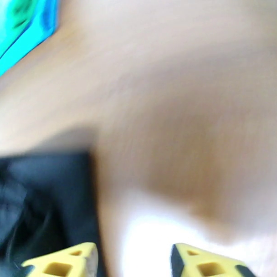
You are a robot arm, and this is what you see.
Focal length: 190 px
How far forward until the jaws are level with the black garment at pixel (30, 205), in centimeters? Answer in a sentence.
Only counting the approach direction, the black garment at pixel (30, 205) is forward of the fingertip plane by 5.4 centimeters.

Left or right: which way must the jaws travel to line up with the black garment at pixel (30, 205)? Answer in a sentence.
The lateral correction needed for the black garment at pixel (30, 205) is to the left.

